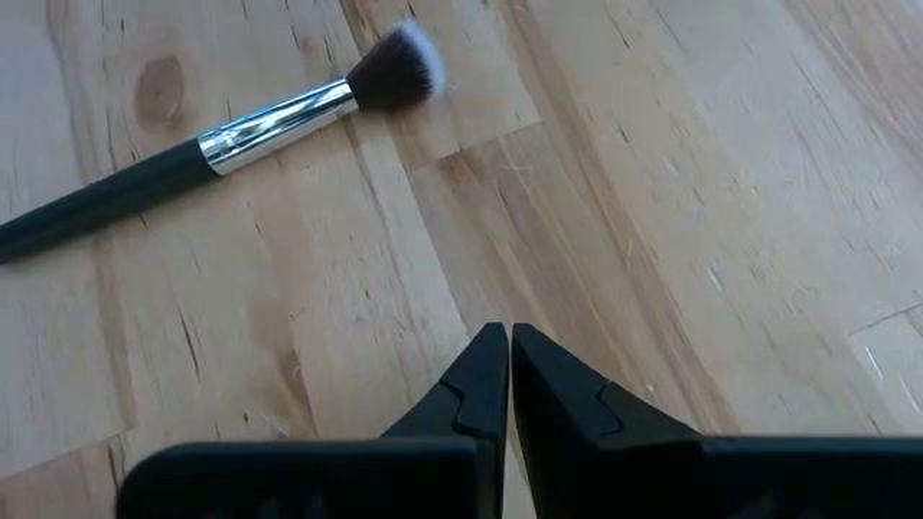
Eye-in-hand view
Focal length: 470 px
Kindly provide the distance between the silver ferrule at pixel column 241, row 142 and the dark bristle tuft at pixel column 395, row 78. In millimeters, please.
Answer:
Approximately 48 mm
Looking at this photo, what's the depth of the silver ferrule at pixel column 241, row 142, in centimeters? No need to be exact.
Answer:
Approximately 13 cm
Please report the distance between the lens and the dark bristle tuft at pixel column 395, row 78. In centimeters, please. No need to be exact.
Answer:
Approximately 13 cm
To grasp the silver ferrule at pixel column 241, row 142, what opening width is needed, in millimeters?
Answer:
Approximately 12 mm
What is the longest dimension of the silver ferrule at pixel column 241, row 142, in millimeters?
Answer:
Approximately 45 mm
